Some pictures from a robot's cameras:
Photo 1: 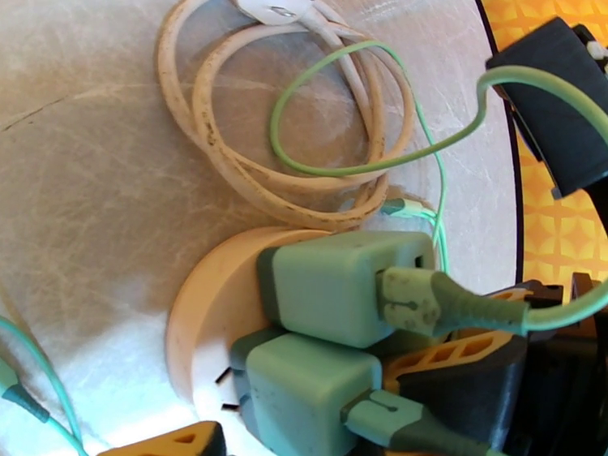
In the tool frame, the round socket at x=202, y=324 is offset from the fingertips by 2.9 centimeters left, 1.8 centimeters up and 2.6 centimeters forward.
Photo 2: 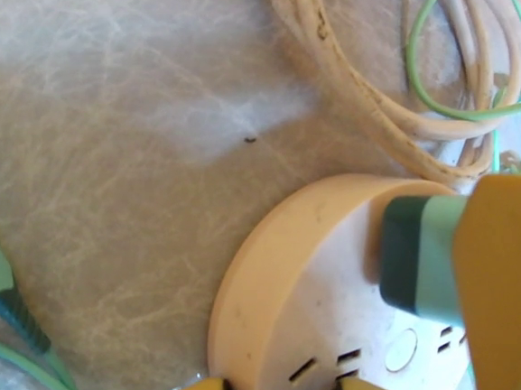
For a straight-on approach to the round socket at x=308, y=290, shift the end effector 0.5 centimeters right and 3.0 centimeters up.
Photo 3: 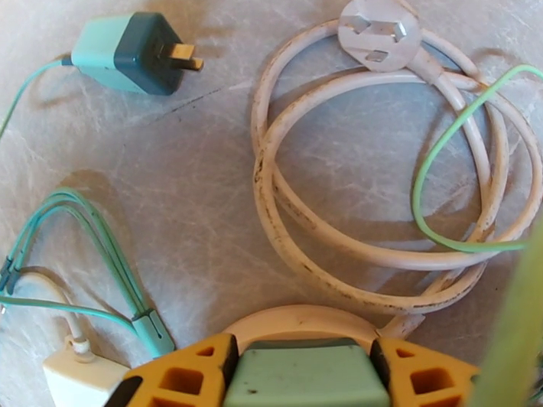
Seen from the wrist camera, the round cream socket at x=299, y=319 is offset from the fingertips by 0.3 centimeters left.
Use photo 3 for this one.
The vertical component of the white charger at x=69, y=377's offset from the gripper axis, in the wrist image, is 4.5 centimeters down.
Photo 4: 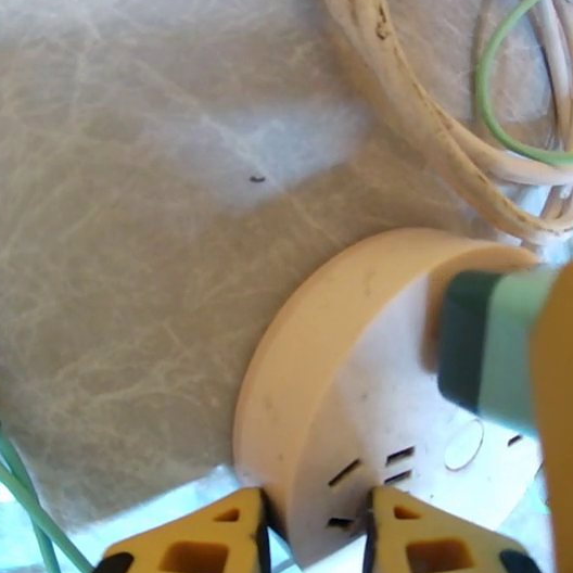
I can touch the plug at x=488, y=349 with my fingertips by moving 2.9 centimeters right, 3.9 centimeters up and 0.1 centimeters forward.
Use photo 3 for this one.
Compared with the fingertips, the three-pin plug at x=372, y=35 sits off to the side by 2.6 centimeters right.
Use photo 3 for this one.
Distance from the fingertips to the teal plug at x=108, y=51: 13.1 centimeters.
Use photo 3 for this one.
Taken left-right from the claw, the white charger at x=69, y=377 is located 11.7 centimeters left.
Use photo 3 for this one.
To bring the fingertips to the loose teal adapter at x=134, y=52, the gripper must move 6.6 centimeters left, 8.3 centimeters up and 5.7 centimeters forward.
